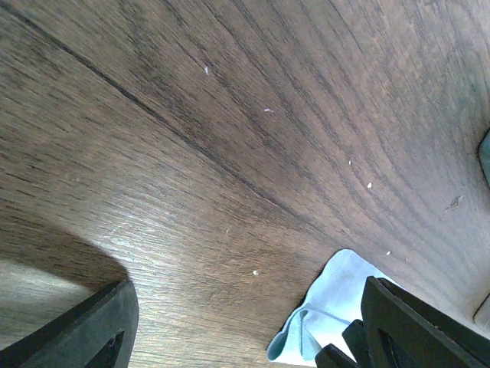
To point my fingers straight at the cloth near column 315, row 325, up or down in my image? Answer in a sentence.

To point straight at the cloth near column 315, row 325, the robot's hand shifts in its camera picture down.

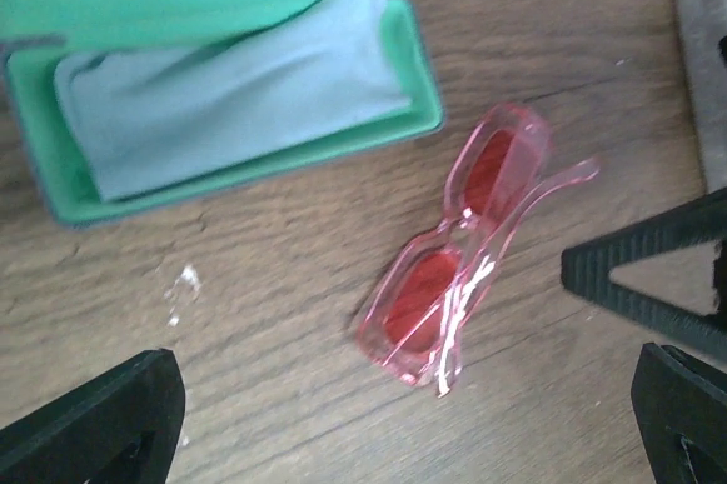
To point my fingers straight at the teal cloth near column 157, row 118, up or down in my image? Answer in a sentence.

To point straight at the teal cloth, the robot's hand shifts in its camera picture up.

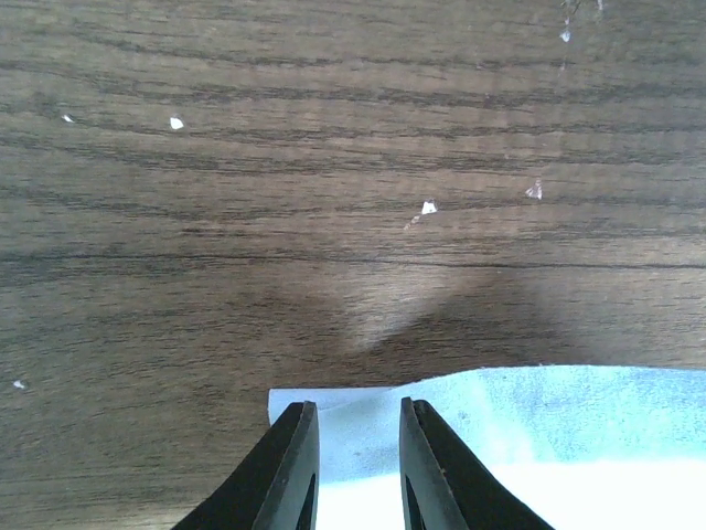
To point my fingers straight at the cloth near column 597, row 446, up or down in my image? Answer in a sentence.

To point straight at the cloth, the robot's hand shifts in its camera picture down.

